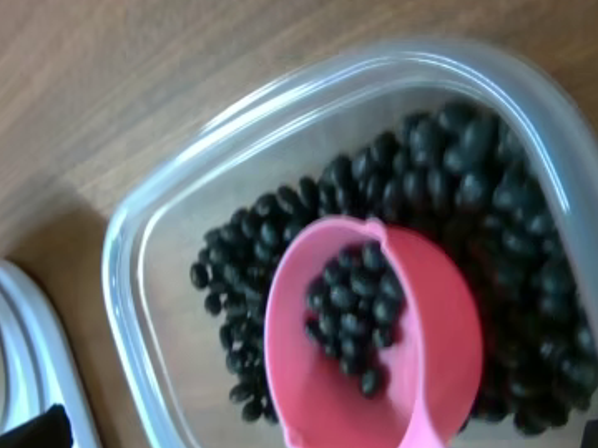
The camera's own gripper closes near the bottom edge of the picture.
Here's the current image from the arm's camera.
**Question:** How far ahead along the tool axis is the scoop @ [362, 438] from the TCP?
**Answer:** 2.1 inches

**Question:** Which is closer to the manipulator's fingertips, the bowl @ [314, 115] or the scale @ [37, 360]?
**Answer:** the bowl

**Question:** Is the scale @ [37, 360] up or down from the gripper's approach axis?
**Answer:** down

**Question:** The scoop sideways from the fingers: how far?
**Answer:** right by 0.3 inches

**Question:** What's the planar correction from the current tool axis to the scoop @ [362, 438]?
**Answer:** right by 0.3 inches, down by 2.0 inches

